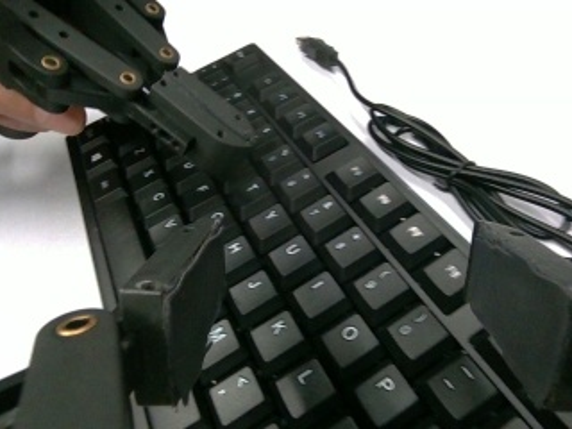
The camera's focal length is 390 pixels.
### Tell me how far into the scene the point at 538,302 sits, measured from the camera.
67 mm.

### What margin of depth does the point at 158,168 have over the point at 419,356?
80 mm.

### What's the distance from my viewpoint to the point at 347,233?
143 mm.

